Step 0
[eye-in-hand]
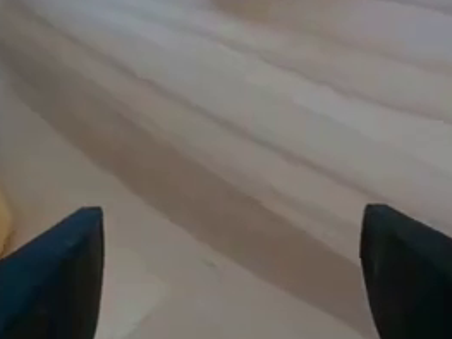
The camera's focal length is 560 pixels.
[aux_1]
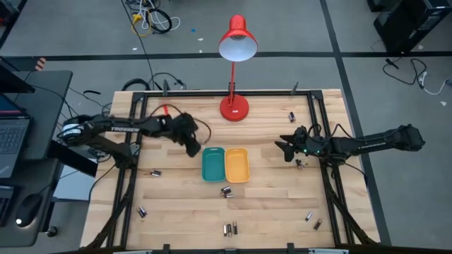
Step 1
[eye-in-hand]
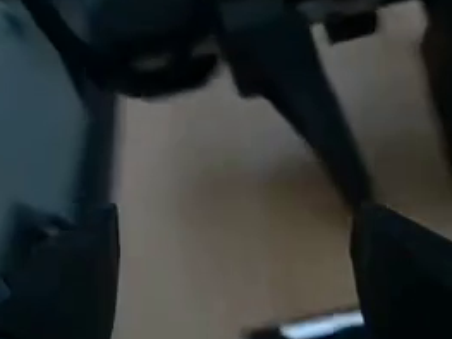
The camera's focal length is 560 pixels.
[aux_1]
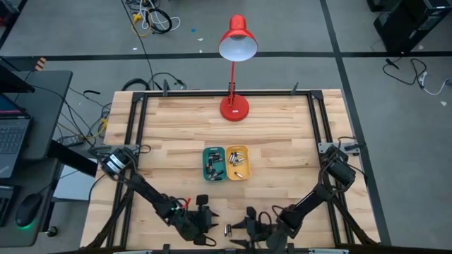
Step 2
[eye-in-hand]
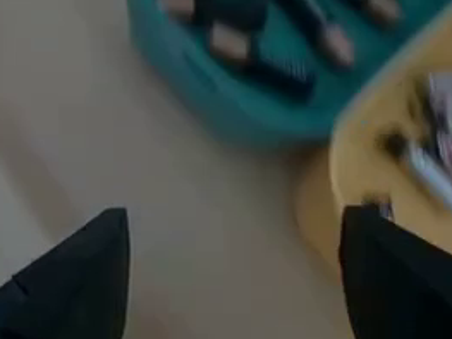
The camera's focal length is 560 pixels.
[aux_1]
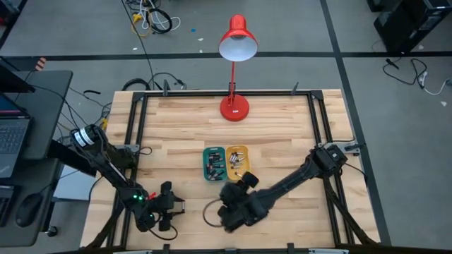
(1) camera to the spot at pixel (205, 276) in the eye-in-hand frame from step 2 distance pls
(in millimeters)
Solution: 220 mm.
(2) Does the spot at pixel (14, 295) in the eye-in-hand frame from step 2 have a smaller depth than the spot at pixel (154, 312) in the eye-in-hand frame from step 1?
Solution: Yes.
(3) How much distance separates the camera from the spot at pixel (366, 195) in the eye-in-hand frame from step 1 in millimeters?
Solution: 188 mm.
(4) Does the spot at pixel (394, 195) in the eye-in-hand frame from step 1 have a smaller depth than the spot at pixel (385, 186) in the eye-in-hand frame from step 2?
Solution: Yes.
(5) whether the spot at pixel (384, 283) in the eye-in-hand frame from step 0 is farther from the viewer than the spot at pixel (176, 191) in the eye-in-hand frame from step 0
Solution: No.
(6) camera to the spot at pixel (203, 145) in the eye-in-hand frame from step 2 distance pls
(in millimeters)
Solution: 232 mm.
